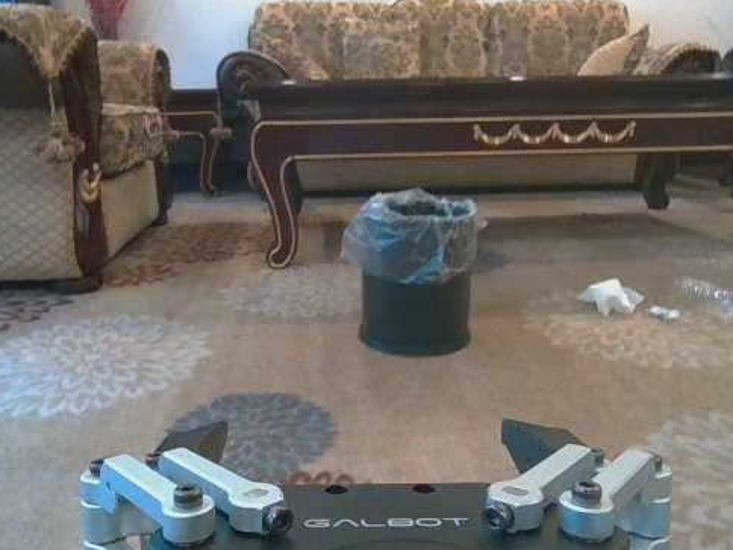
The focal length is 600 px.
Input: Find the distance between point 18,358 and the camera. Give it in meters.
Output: 1.117
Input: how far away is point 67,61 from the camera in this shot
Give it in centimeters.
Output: 127.8
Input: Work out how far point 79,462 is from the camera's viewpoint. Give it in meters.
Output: 0.774
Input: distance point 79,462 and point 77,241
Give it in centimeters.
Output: 80.7
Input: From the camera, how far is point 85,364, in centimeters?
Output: 109.7
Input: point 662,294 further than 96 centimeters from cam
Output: yes
